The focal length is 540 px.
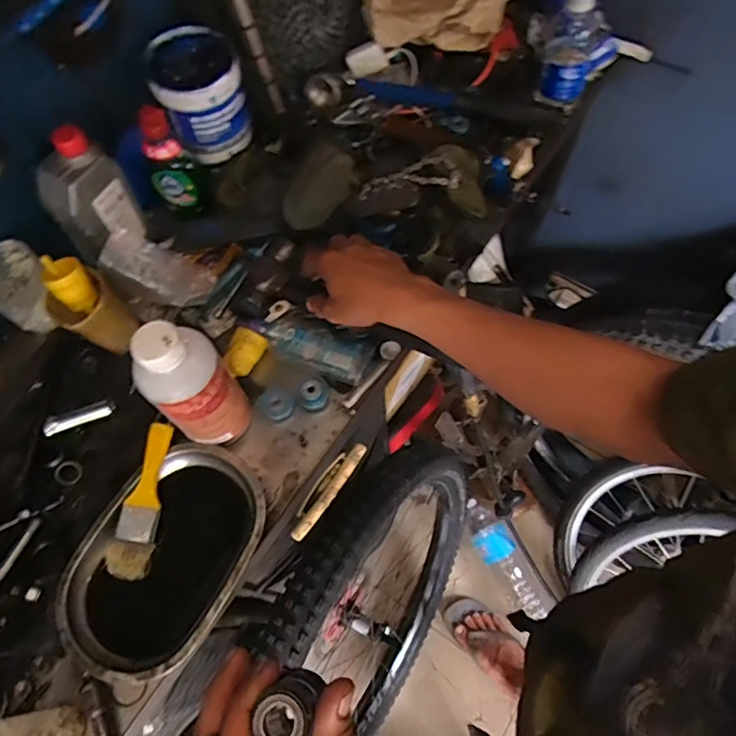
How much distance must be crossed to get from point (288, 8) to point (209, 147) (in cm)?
20.3

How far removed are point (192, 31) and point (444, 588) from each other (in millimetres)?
1198

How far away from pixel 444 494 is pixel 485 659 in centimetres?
42.8

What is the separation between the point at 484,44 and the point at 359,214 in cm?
31.1

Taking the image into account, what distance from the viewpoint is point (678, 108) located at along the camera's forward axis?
0.870 m

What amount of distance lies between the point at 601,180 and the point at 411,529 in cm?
88.7

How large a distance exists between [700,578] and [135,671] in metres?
0.466

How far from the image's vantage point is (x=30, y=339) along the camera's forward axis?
661mm

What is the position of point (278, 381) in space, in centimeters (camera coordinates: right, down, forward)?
(-10.4, 1.6, 62.9)

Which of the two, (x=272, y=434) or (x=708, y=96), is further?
(x=708, y=96)

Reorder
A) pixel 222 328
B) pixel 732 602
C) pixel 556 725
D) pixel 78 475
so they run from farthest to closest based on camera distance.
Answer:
pixel 222 328, pixel 78 475, pixel 556 725, pixel 732 602

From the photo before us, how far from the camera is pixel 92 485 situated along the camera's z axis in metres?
0.582

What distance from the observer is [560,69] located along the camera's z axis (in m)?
0.718

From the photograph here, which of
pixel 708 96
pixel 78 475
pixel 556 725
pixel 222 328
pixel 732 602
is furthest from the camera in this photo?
pixel 708 96

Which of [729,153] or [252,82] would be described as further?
[729,153]

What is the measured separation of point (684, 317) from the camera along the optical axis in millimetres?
1013

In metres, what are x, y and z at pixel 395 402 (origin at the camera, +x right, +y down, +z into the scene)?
(0.056, 0.070, 1.095)

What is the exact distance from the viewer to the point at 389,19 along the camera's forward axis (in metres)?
0.726

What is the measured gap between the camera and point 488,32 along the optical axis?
2.441ft

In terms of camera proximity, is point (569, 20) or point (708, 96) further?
point (708, 96)

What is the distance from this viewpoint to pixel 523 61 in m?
0.768

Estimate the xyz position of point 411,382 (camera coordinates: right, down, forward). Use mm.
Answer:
(88, 29, 1086)

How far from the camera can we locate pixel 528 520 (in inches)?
53.30
